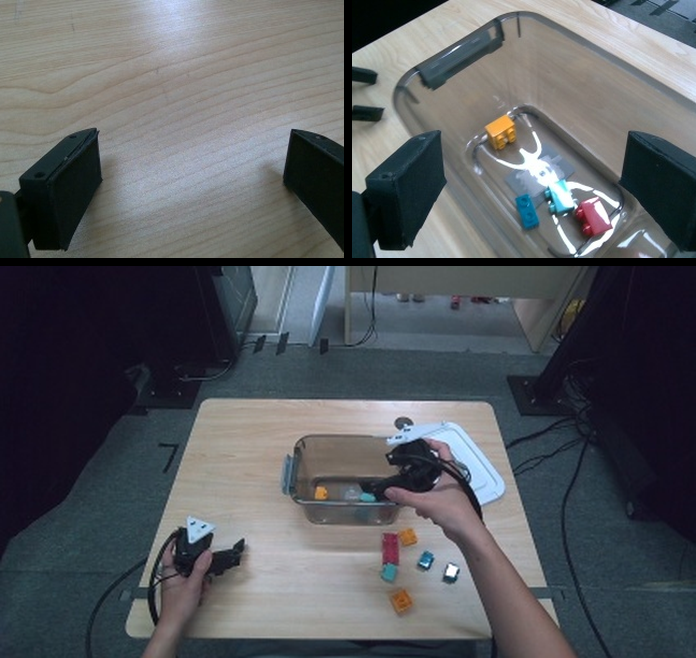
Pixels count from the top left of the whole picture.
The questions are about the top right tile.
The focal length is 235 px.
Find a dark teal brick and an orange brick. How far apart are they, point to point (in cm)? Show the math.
Dark teal brick: at (527, 210), depth ≈ 23.8 cm
Orange brick: at (502, 131), depth ≈ 27.4 cm
Gap across the image ≈ 8.4 cm
Depth gap = 27.4 - 23.8 = 3.6 cm
Distance = sqrt(gap across the image^2 + depth gap^2) = sqrt(8.4^2 + 3.6^2) = 9.1 cm
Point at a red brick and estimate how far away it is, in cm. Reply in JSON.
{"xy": [592, 215], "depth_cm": 22.0}
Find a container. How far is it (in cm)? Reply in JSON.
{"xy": [588, 101], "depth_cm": 24.1}
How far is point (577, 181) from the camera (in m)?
0.27
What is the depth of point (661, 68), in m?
0.34
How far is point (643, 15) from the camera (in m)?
1.35
